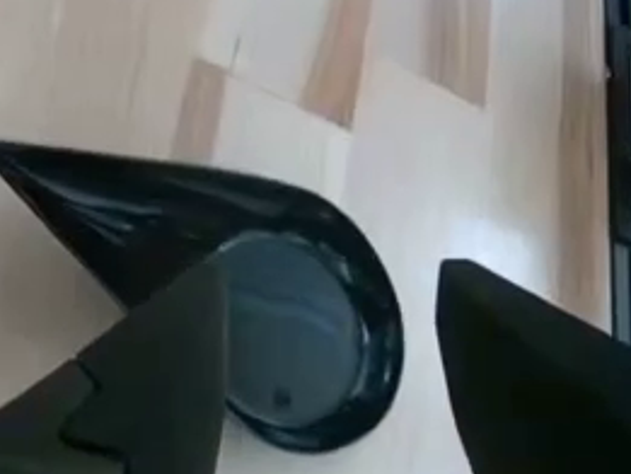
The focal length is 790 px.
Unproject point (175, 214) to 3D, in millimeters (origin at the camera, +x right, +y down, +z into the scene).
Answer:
(-25, -4, 138)

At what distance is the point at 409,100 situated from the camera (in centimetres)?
20.3

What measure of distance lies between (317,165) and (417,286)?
0.123 ft

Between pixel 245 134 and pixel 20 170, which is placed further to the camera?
pixel 245 134

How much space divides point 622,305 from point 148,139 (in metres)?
0.151

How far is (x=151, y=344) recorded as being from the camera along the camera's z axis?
0.078 meters

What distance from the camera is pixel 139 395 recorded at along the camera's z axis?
68 mm

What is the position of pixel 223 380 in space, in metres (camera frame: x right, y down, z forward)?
(-0.012, 0.018, 0.099)

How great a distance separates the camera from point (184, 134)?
16.1 centimetres

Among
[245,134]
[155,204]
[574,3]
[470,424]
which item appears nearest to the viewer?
[470,424]

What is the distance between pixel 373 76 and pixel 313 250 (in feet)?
0.193

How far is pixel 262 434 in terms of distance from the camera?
0.146 m

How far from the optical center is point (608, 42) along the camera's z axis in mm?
266

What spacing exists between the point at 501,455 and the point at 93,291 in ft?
0.267

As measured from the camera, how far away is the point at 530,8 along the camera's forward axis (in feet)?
0.807

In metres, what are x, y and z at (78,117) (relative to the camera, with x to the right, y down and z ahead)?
(-0.046, -0.023, 0.147)

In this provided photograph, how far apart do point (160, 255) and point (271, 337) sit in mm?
28

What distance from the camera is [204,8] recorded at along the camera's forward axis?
171 millimetres

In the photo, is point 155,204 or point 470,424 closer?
point 470,424

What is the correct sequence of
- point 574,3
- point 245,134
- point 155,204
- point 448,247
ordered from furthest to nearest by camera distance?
point 574,3 > point 448,247 > point 245,134 > point 155,204

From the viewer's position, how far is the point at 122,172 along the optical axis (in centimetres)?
13.1

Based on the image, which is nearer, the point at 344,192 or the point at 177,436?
the point at 177,436

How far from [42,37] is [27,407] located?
3.98 inches
